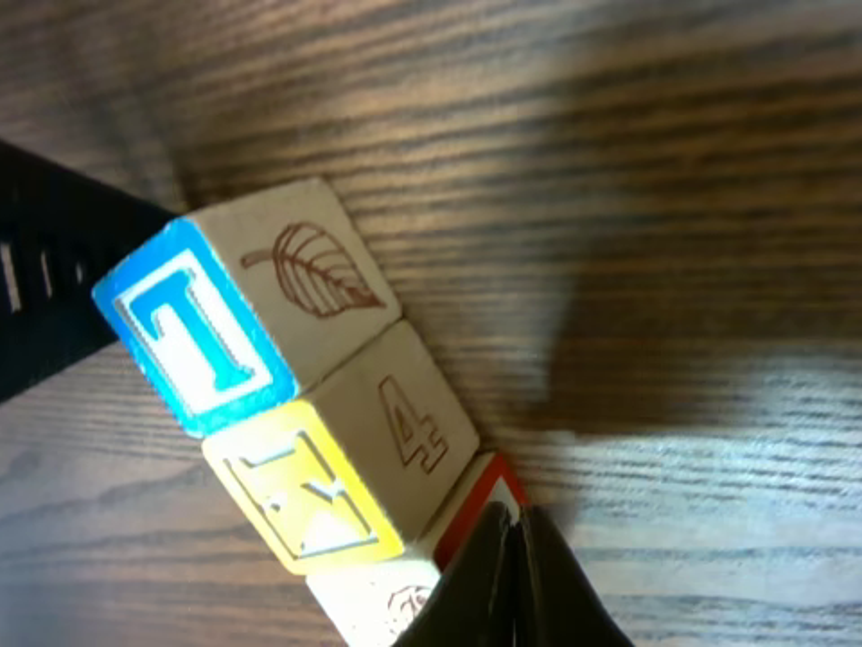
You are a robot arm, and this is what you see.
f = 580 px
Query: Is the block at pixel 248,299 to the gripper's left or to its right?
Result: Left for the block at pixel 248,299.
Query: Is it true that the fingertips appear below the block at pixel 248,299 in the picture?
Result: Yes.
